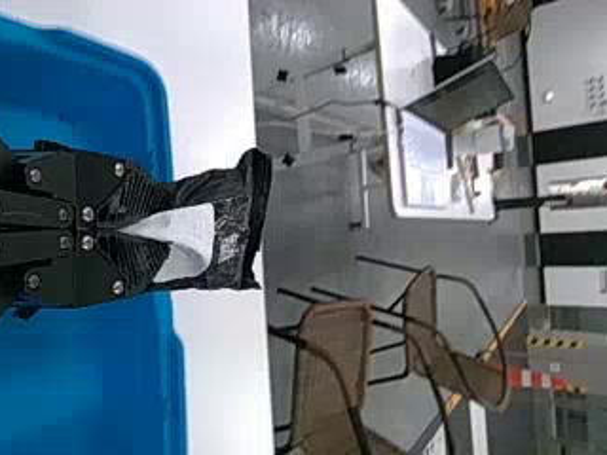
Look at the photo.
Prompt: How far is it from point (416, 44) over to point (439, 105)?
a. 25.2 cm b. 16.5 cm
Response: a. 25.2 cm

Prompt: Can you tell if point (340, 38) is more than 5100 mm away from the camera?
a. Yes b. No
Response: b. No

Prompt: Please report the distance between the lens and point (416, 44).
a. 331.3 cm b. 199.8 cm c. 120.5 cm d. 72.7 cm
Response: c. 120.5 cm

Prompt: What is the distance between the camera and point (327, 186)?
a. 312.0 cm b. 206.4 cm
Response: b. 206.4 cm

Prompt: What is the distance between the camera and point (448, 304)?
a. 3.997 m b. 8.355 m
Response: a. 3.997 m

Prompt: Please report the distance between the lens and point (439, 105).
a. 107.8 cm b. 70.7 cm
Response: a. 107.8 cm

